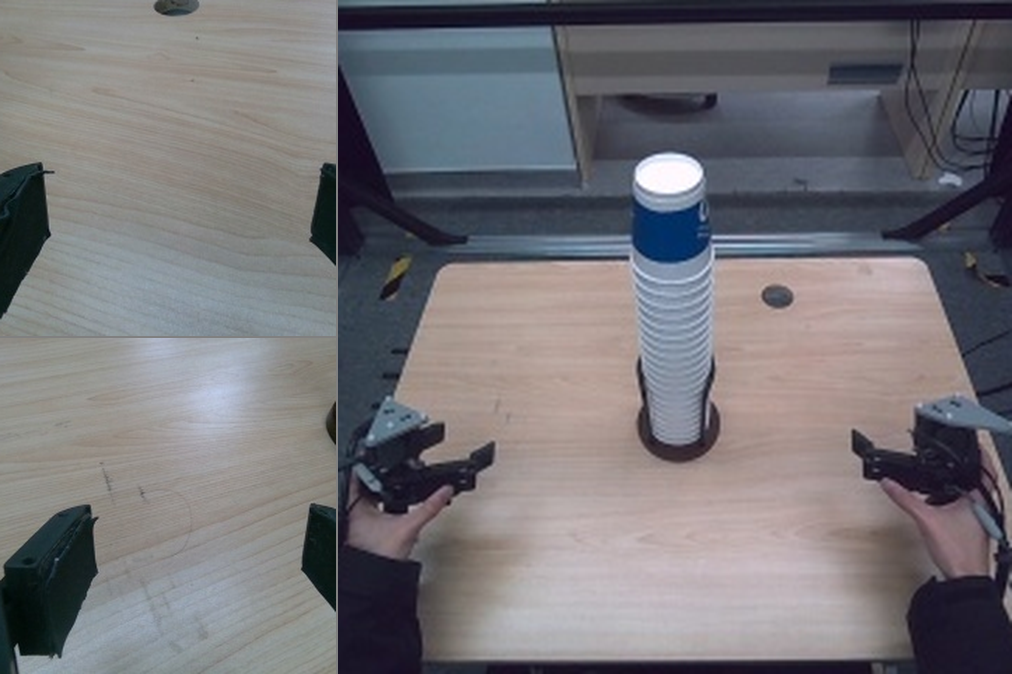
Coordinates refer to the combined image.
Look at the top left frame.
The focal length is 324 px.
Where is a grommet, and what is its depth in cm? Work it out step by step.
Location: (176, 4)
Edges: (153, 4), (198, 4)
Size in the image = 198 − 153 = 45 px
Actual size ≈ 4.9 cm
Distance = focal length × actual size ÷ size in the image = 324 × 4.9 ÷ 45 = 35.3 cm
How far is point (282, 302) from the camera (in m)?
0.15
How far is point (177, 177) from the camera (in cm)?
20.6
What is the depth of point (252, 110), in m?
0.24
